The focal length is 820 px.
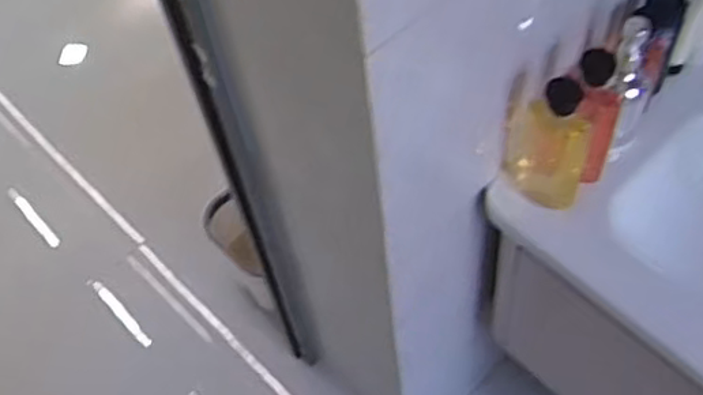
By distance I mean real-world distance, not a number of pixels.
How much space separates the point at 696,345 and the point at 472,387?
56.0 cm

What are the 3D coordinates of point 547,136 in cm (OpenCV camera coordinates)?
(23.5, -7.3, 96.9)

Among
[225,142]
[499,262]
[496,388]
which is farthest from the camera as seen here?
[496,388]

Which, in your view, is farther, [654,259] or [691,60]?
[654,259]

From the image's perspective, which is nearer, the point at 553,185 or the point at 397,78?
the point at 397,78

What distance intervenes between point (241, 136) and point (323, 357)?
3.143 ft

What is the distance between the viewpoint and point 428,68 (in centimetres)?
83.0

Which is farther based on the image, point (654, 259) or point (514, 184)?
point (654, 259)

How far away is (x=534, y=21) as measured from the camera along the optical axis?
943 millimetres

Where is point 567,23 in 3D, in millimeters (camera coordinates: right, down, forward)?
(275, -221, 1017)

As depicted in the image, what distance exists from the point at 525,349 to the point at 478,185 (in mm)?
537

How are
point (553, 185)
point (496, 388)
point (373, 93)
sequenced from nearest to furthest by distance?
point (373, 93), point (553, 185), point (496, 388)

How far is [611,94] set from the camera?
97.4 cm

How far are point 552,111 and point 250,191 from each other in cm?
51.8

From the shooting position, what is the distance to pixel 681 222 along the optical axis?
1419mm

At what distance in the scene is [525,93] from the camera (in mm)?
1041

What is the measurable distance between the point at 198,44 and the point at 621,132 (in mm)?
611

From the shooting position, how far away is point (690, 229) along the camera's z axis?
1407 millimetres

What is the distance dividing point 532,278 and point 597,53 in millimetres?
580

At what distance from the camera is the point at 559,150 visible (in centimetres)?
97.1

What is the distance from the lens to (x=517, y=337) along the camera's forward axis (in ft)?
5.102

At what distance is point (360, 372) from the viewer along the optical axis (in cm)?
191.8

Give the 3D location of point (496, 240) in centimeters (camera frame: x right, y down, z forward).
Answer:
(23.1, 6.8, 129.1)
